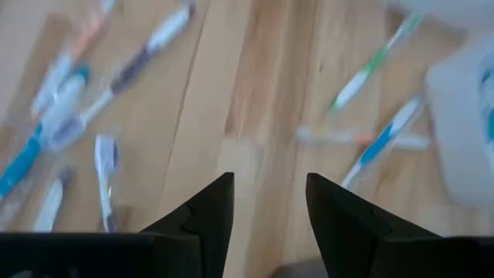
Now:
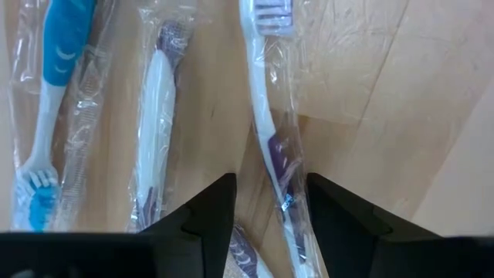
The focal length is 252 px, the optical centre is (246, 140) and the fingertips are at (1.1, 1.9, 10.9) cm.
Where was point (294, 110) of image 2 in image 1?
[118, 204]
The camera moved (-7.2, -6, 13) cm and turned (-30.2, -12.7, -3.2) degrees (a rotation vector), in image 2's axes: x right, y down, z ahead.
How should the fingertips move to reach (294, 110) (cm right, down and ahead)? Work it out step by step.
Match in image 1: (118, 204)
Lens distortion: small
Without the rotation = (118, 204) rotated by (30.2, 12.7, 3.2) degrees = (182, 62)
Shift in x = 182 - 294 = -112 px
Pixels from centre = 182 - 246 = -64 px
Depth = (focal length * move right - pixels from centre * move ahead) / shift = (252 * (-7.2) - (-64) * 13) / (-112) = (-1814.4 - (-832)) / (-112) = -982.4 / (-112) = 8.8 cm
Right of the camera = (x - centre x) * depth / focal length = (294 - 246) * 8.8 / 252 = 1.7 cm
Down from the camera = (y - centre y) * depth / focal length = (110 - 140) * 8.8 / 252 = -1.0 cm
From the fingertips = (right, down, depth) - fingertips = (1.7, -1.0, 8.8) - (1.1, 1.9, 10.9) = (0.6, -2.9, -2.1) cm
Between the fingers? no
